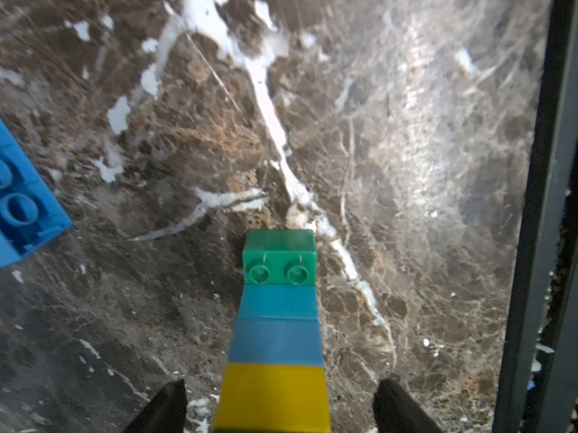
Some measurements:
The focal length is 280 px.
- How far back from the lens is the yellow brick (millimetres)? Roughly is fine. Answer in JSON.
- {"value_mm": 81}
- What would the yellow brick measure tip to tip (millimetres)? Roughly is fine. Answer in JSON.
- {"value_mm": 31}
